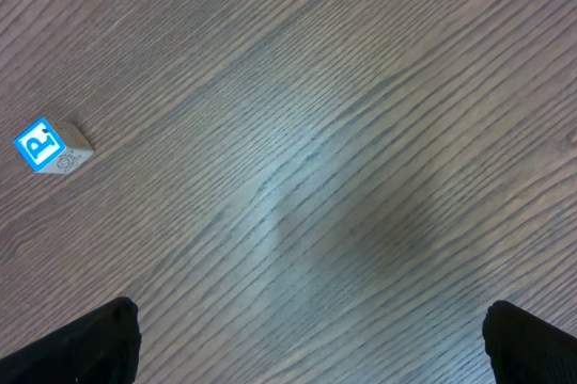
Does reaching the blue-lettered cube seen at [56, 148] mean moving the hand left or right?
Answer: Left.
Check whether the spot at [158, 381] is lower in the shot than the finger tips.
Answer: Yep.
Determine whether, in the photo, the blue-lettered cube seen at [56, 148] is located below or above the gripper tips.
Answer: Above.
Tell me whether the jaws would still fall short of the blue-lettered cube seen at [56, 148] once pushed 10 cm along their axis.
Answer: Yep.
